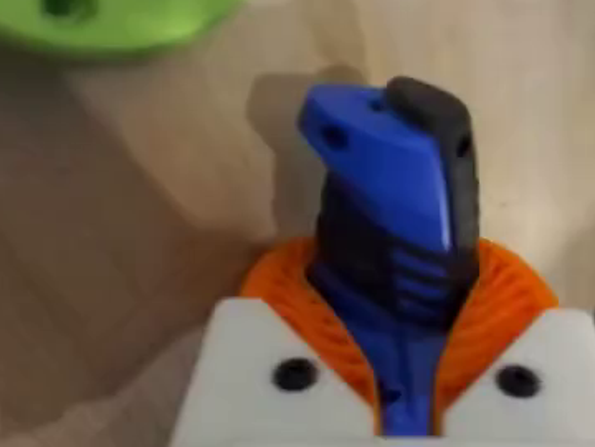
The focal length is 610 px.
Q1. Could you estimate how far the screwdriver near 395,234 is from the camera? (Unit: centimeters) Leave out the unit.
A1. 15.4

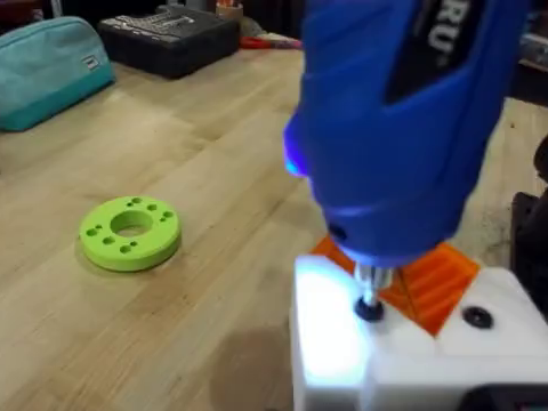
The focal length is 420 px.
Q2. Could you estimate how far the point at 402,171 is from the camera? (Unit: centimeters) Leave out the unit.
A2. 11.5

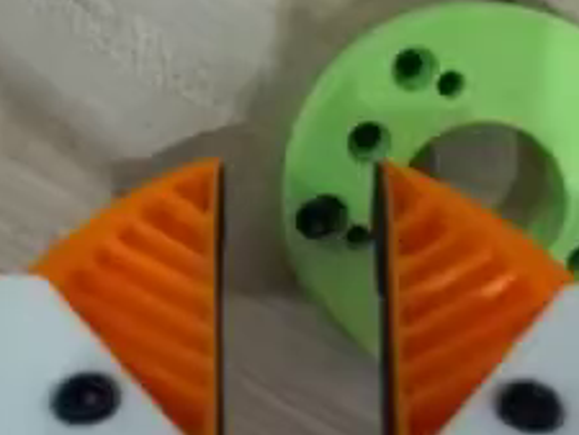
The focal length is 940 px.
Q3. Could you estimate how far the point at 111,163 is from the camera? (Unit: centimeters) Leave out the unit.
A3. 22.9

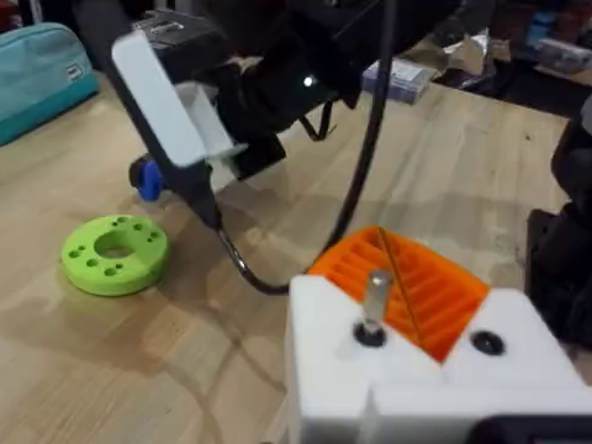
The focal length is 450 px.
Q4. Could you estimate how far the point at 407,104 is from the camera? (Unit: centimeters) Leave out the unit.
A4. 80.0

